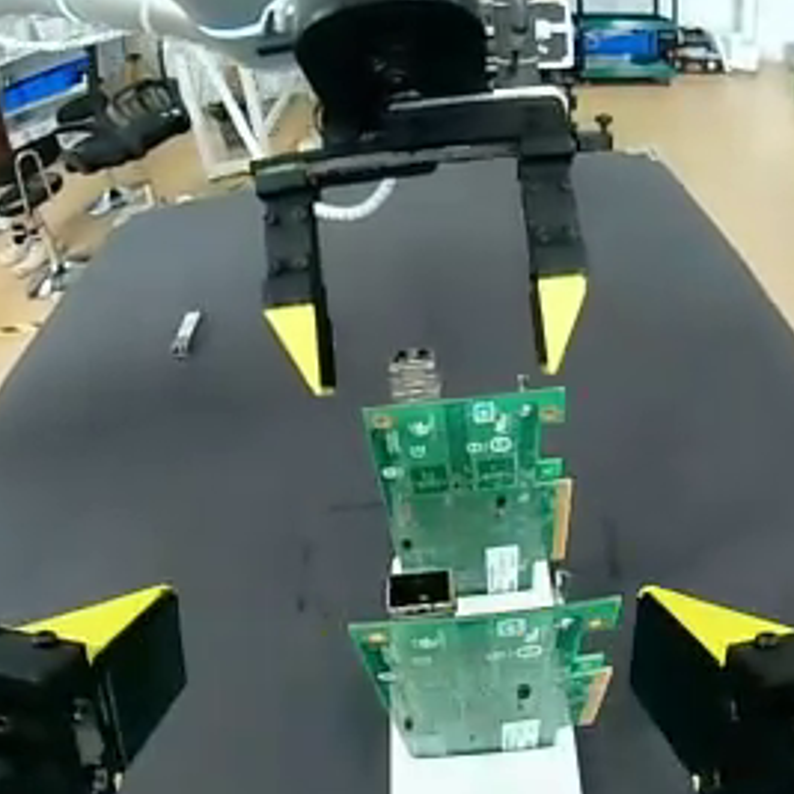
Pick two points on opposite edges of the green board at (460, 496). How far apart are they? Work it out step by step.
Actual size ≈ 6.1 cm
Edges: (388, 504), (556, 486)
Size in pixels = √((556 − 388)² + (504 − 486)²) = 169 px
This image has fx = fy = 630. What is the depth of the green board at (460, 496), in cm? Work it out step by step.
Distance from the camera = focal length × actual size ÷ size in pixels = 630 × 6.1 ÷ 169 = 22.7 cm
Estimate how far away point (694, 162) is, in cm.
237.9
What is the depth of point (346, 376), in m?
0.445
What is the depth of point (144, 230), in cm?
70.1
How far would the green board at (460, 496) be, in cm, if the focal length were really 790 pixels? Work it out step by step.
Distance from the camera = focal length × actual size ÷ size in pixels = 790 × 6.1 ÷ 169 = 28.5 cm
